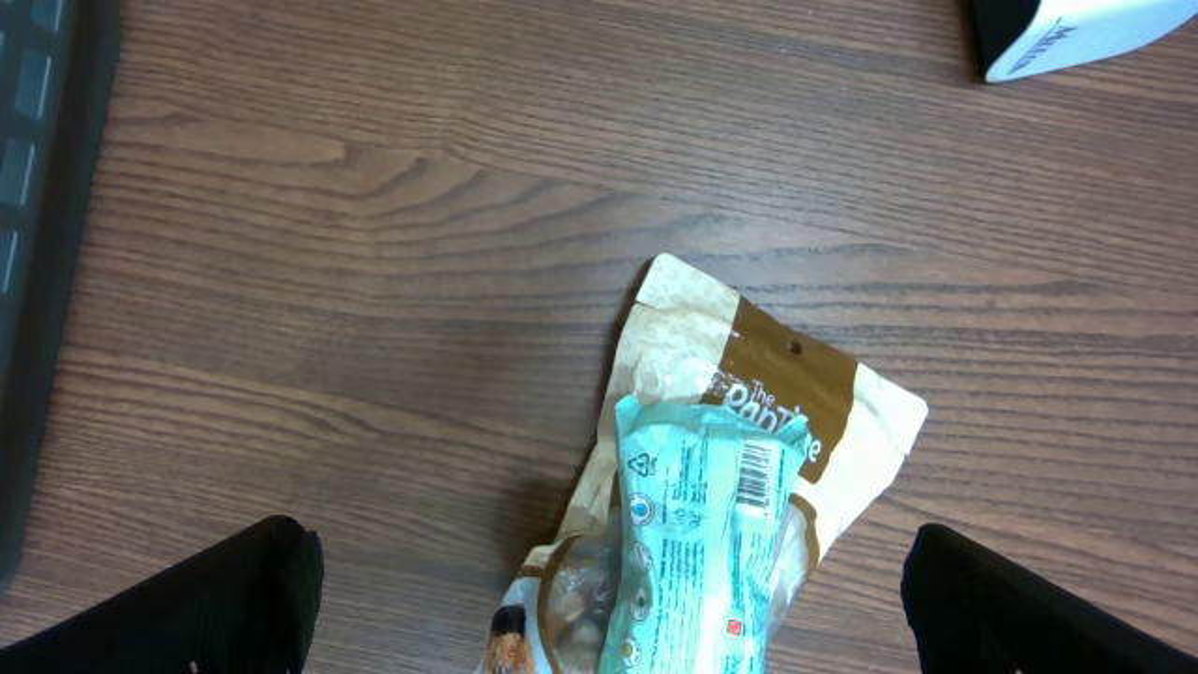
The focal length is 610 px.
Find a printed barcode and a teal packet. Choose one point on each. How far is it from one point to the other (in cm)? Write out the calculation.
Printed barcode: at (759, 468), depth: about 24.3 cm
Teal packet: at (708, 465), depth: about 24.4 cm
Offset across the image: about 2.0 cm
Depth offset = 24.4 - 24.3 = 0.1 cm
Total distance = sqrt(offset across the image^2 + depth offset^2) = sqrt(2.0^2 + 0.1^2) = 2.0 cm
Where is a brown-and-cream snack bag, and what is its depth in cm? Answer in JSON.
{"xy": [704, 352], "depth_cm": 26.2}
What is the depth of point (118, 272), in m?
0.30
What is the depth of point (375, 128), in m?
0.30
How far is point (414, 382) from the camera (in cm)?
29.7
